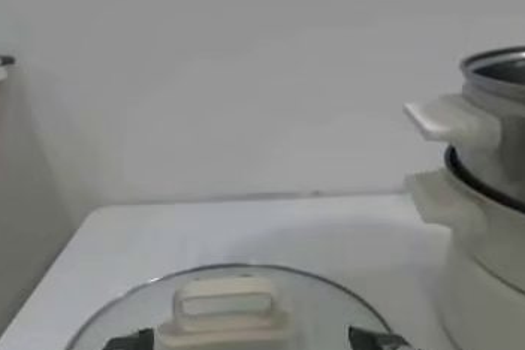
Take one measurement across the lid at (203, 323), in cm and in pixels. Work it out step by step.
Actual size ≈ 27.4 cm
Edge pixels: (87, 323), (385, 323)
Size in pixels = 385 - 87 = 298 px
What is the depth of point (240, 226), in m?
0.642
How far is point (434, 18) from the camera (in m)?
0.613
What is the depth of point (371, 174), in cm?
70.6
